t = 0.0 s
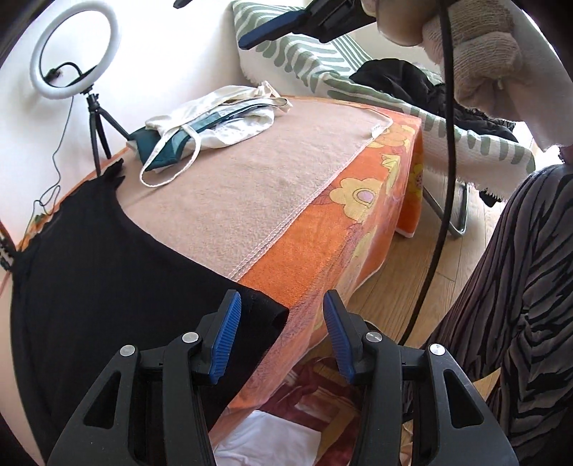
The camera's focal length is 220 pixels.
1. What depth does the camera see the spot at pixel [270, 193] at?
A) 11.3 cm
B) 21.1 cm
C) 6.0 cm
B
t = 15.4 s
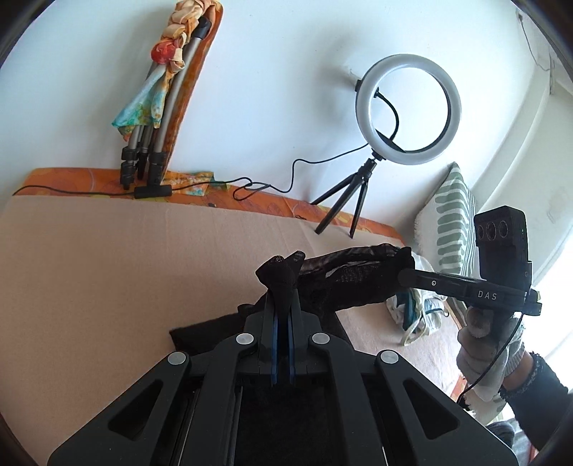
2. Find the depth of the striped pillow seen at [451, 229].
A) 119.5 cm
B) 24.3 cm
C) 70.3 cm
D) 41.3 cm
C
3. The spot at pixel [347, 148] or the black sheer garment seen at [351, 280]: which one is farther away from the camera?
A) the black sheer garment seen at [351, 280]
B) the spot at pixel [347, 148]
B
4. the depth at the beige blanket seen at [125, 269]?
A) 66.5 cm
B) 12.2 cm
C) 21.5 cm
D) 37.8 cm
C
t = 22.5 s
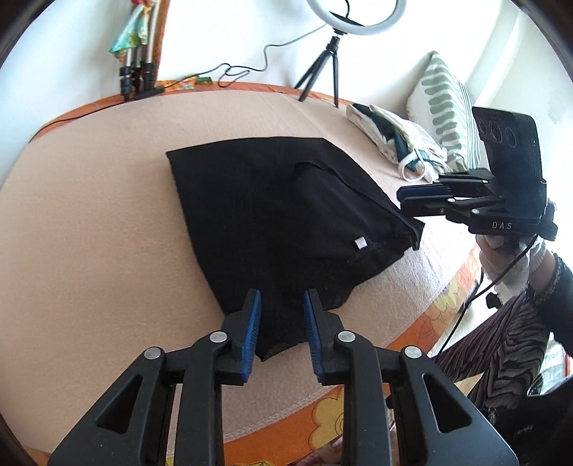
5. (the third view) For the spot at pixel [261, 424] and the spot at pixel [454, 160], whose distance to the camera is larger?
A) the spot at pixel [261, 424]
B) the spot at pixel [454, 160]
B
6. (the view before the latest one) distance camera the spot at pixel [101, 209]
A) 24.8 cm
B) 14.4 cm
A
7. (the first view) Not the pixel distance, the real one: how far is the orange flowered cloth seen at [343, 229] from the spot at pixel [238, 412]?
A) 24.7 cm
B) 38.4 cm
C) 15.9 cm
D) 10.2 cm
C
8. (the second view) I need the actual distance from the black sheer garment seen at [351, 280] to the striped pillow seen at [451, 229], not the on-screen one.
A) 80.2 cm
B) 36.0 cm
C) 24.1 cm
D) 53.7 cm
A
